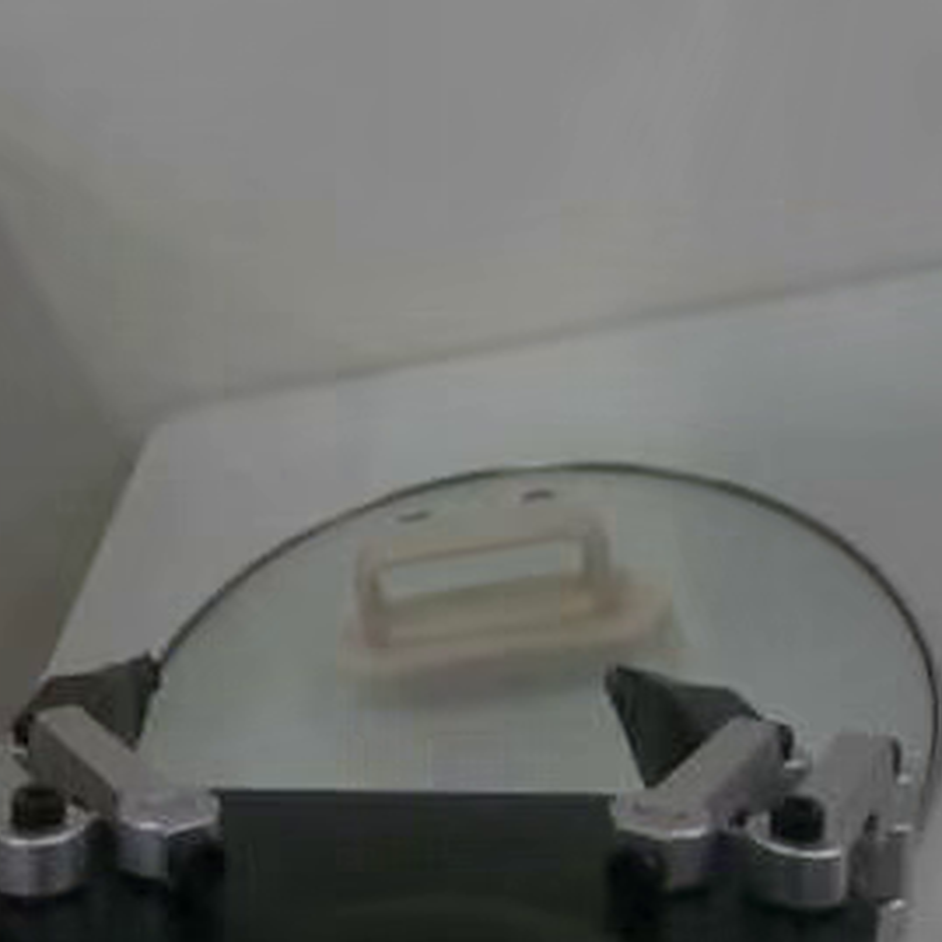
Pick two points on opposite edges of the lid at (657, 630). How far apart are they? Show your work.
True span ≈ 27.0 cm
Endpoints: (187, 630), (915, 630)
Span in pixels = 915 - 187 = 728 px
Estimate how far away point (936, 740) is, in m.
0.344
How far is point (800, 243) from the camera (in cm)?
61.8
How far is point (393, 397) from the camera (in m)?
0.626
